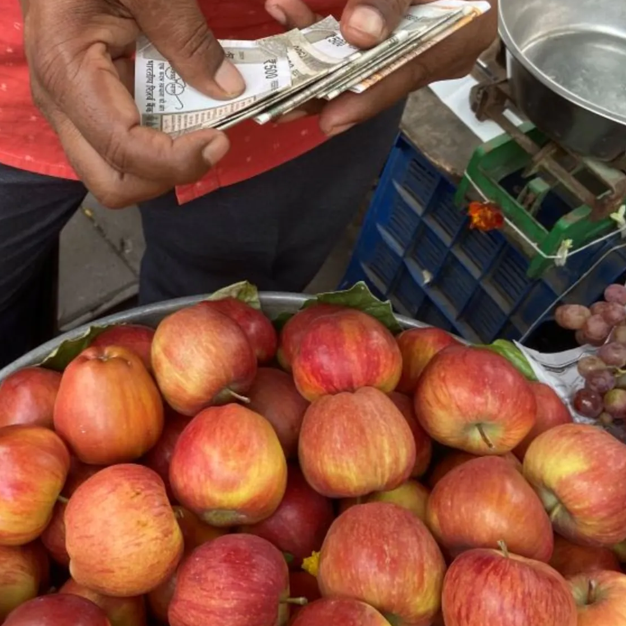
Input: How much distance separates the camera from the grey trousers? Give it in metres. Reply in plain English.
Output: It's roughly 0.927 m from the lens.
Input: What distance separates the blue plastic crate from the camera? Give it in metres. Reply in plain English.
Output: Looks like 1.220 m.
